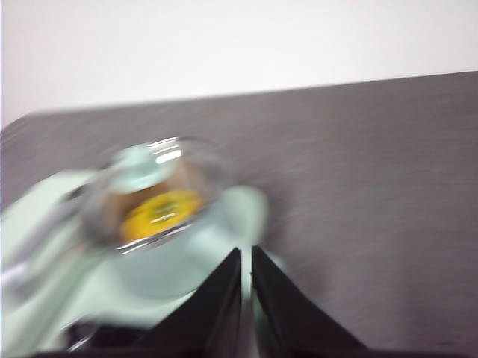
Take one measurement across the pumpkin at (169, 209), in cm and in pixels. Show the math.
True span ≈ 9.3 cm
Opposite edges: (122, 228), (198, 198)
Span in the image = √((198 − 122)² + (228 − 198)²) = 82 px
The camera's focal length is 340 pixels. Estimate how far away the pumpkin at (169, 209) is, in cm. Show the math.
Distance from the camera = focal length × true span / span in the image = 340 × 9.3 / 82 = 38.6 cm
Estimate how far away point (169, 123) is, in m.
0.746
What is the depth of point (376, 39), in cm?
64.0
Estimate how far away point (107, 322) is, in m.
0.335
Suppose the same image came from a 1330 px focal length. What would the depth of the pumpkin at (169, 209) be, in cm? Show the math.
Distance from the camera = focal length × true span / span in the image = 1330 × 9.3 / 82 = 150.8 cm
